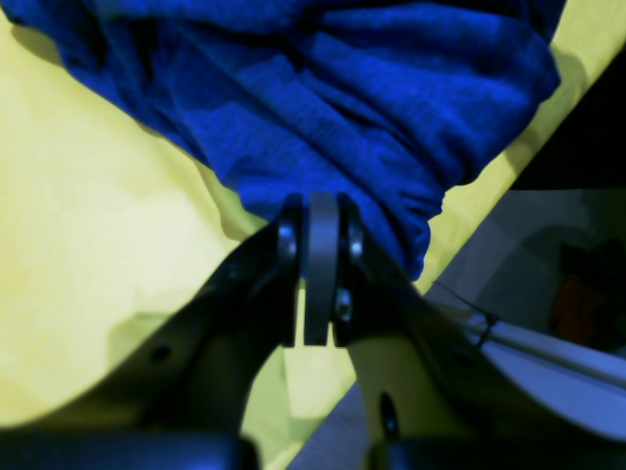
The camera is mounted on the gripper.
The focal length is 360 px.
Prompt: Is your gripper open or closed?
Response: It looks closed, or nearly so.

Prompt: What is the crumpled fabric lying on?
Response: A pale yellowish tabletop.

Prompt: Tell me how far into the scene the shirt @ (350,111) sits, measured from the camera.
Response: 143 millimetres

Prompt: Tell me the distance between the camera and the spot at pixel (119,125).
Response: 153 millimetres

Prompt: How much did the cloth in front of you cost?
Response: Can't tell from the photo.

